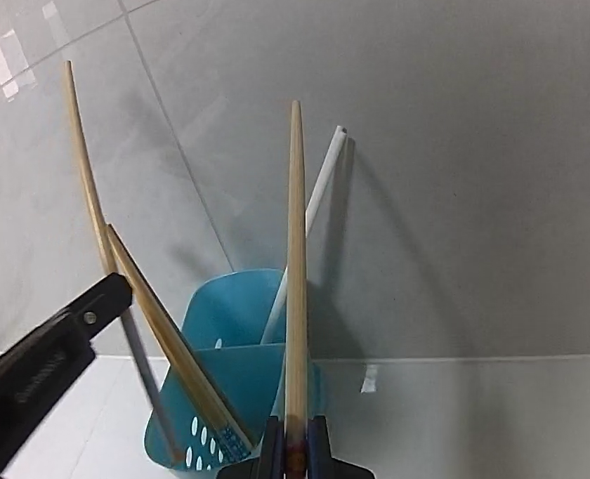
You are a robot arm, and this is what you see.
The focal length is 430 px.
1. Quick one: depth of the surface at (167,206)?
Looks like 317 millimetres.
2. Figure out whether the surface at (115,101) or the painted chopstick at (297,303) is nearer the camera.
Closer: the painted chopstick at (297,303)
3. Could you estimate how far the surface at (586,168) is from the camera?
Estimated at 224 millimetres.
4. Say which is nearer to the lens: the surface at (42,196) or the surface at (196,373).
It's the surface at (196,373).
5. Camera-to-surface at (62,187) range?
Around 325 millimetres.
